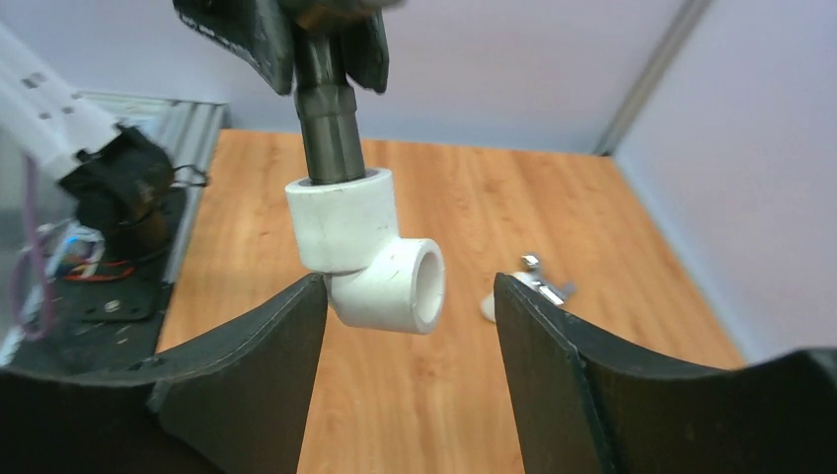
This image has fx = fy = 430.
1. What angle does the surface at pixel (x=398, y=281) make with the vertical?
52 deg
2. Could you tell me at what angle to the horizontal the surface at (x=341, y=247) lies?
60 deg
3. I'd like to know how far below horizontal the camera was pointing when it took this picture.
47 deg
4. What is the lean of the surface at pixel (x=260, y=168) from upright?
90 deg
